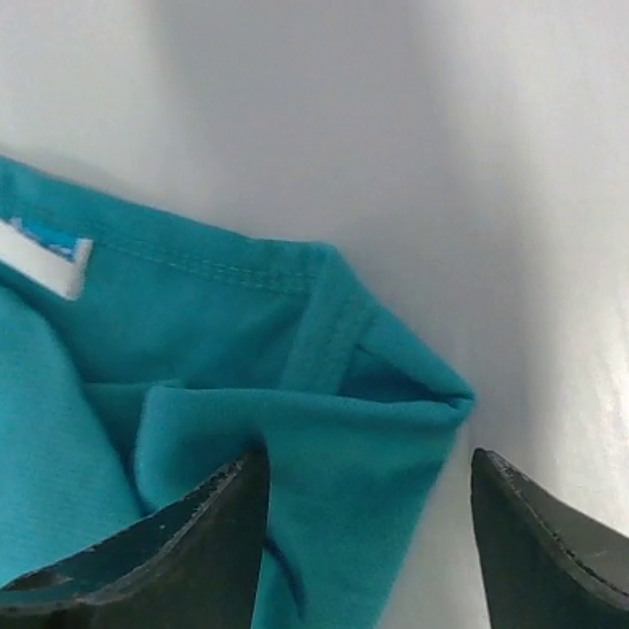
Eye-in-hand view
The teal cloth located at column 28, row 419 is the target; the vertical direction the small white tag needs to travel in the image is down.
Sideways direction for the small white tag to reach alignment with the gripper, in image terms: right.
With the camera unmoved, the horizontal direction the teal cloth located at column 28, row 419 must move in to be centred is right.
